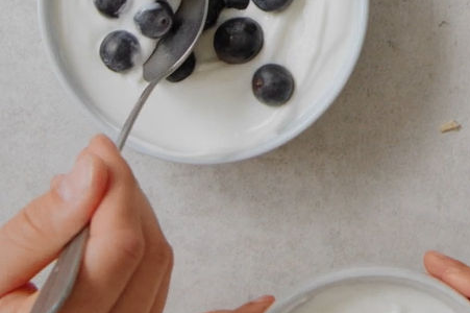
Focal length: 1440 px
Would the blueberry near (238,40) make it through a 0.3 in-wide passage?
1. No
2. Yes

1

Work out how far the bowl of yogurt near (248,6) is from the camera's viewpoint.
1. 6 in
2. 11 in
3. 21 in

3

